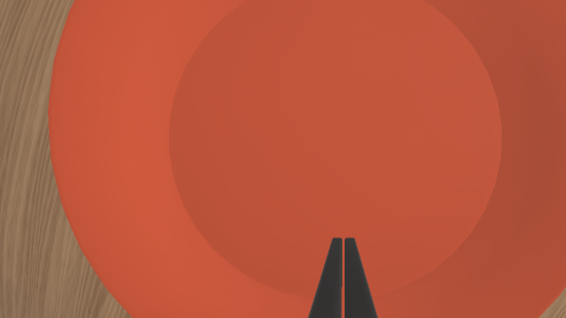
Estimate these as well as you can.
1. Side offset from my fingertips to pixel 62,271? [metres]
The horizontal offset in the image from the tool tip to pixel 62,271 is 0.167 m left.
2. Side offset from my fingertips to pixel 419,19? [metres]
The horizontal offset in the image from the tool tip to pixel 419,19 is 0.029 m right.
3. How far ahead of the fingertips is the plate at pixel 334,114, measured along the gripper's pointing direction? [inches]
Ignoring sideways offset, the plate at pixel 334,114 is ahead of the fingertips along the tool axis by 2.2 in.
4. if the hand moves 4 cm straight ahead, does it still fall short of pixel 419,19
Yes.
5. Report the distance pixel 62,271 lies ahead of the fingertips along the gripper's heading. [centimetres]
The forward distance from the fingertips along the gripper's pointing direction to pixel 62,271 is 5.7 cm.
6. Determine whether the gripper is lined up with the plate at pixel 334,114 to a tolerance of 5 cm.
Yes.
